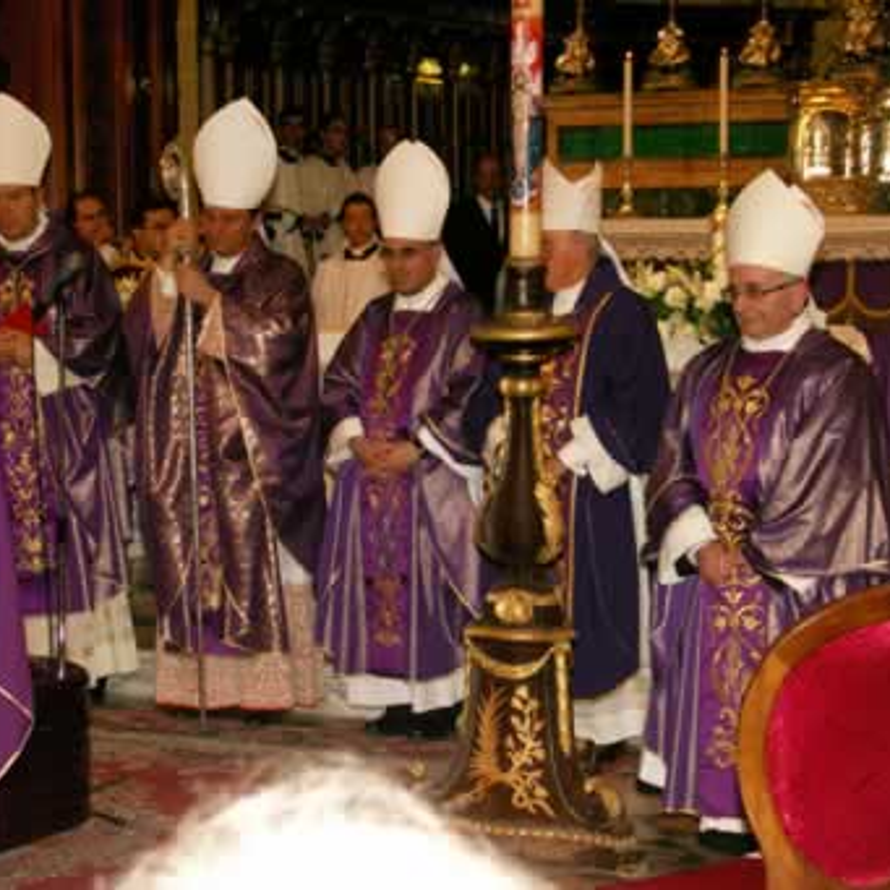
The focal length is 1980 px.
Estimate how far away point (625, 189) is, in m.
8.805
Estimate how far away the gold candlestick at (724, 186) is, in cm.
829.7
